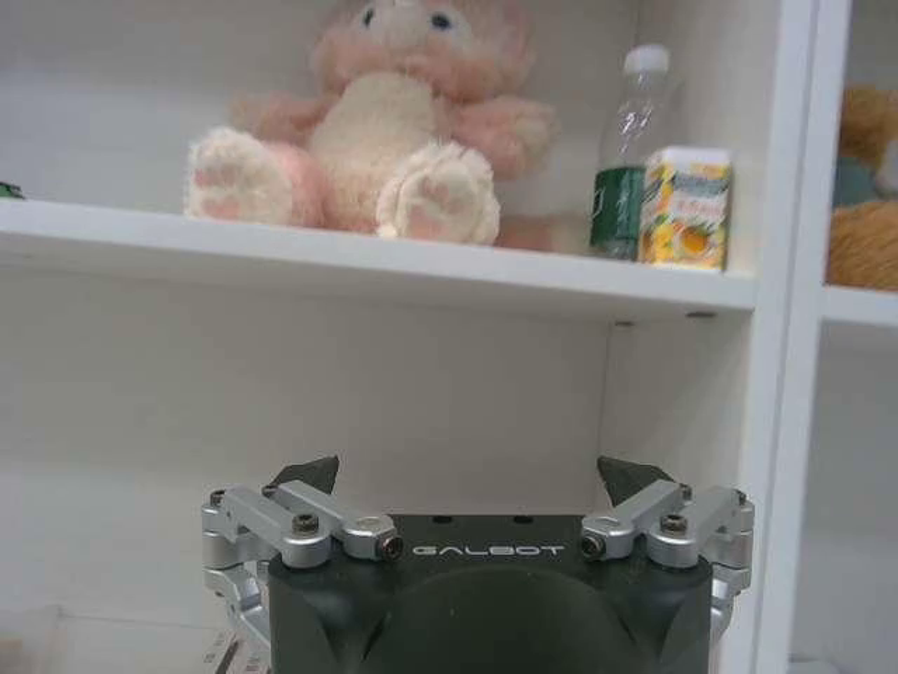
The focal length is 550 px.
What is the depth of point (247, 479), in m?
0.521
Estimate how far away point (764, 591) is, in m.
0.297
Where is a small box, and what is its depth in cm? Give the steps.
Location: (688, 179)
Opposite edges: (643, 205), (728, 211)
Span in the image = sqrt((728 - 643)^2 + (211 - 205)^2) = 85 px
Real span: about 5.0 cm
Distance from the camera = focal length * real span / span in the image = 550 * 5.0 / 85 = 32.4 cm
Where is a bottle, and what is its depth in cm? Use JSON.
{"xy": [632, 136], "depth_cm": 39.5}
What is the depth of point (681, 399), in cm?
37.4
